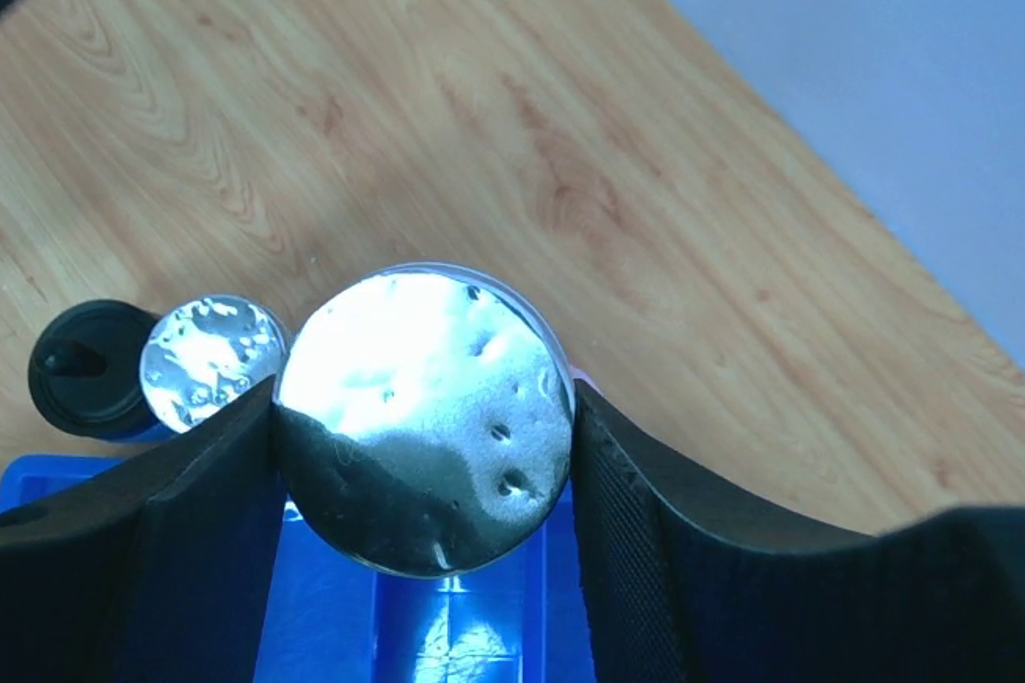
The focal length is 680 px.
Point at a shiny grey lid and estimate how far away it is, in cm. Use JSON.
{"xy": [217, 344], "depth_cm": 26.0}
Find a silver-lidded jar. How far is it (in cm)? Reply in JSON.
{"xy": [424, 391], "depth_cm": 11.8}
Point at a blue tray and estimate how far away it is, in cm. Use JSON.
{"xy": [490, 627], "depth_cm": 37.6}
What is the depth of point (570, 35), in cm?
46.5
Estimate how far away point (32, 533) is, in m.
0.06
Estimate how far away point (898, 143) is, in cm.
39.4
